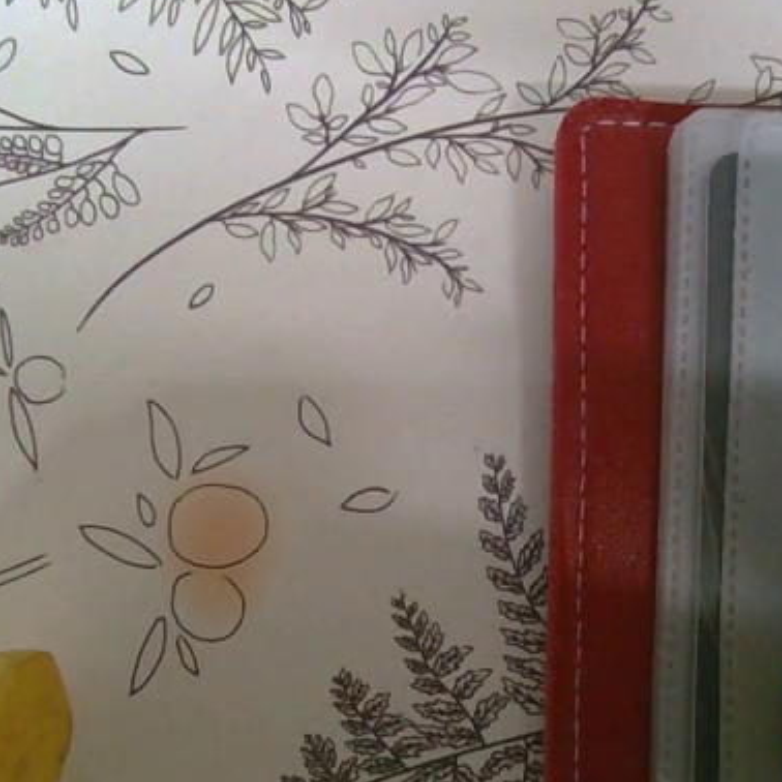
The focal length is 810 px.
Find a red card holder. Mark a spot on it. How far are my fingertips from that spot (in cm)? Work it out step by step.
Where the fingertips would meet: pixel (463, 683), depth ~ 9.4 cm
Red card holder: pixel (613, 143), depth ~ 10.0 cm
Forward = object depth - fingertip depth = 10.0 - 9.4 = 0.6 cm
Right of the fingertips ~ 1.9 cm
Down from the fingertips ~ -6.5 cm
Straight-line distance = sqrt(forward**2 + right**2 + down**2) = sqrt(0.6**2 + 1.9**2 + (-6.5)**2) = 6.8 cm
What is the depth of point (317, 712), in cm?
10.1
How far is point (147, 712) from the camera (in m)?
0.10
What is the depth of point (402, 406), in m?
0.10
